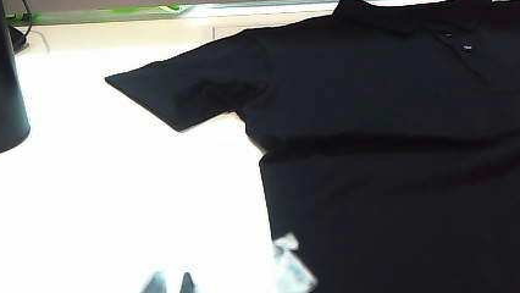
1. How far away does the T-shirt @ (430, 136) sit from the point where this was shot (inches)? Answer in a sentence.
The distance between the lens and the T-shirt @ (430, 136) is 17.1 inches.
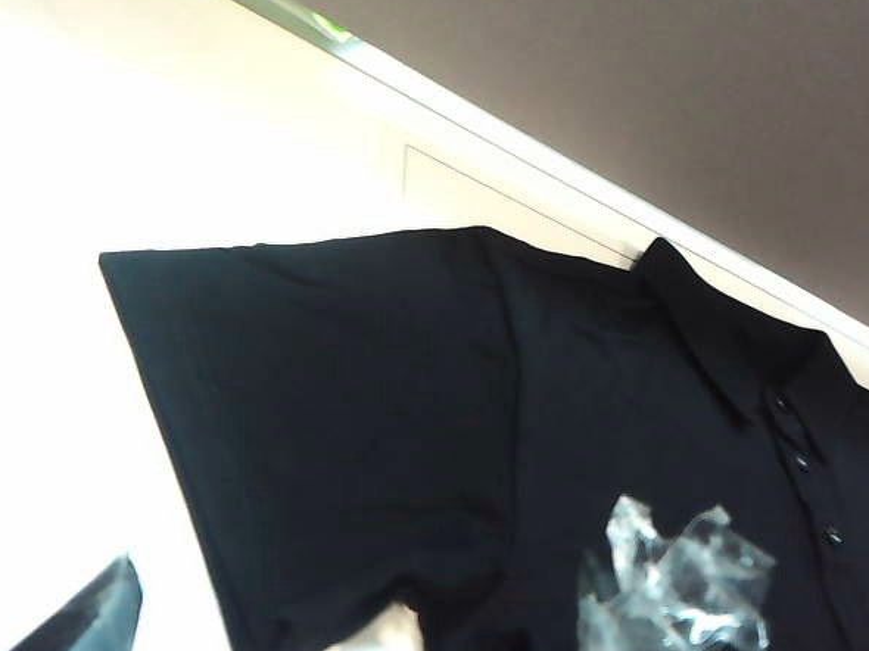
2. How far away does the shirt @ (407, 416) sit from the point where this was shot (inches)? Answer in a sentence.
The distance between the lens and the shirt @ (407, 416) is 10.1 inches.
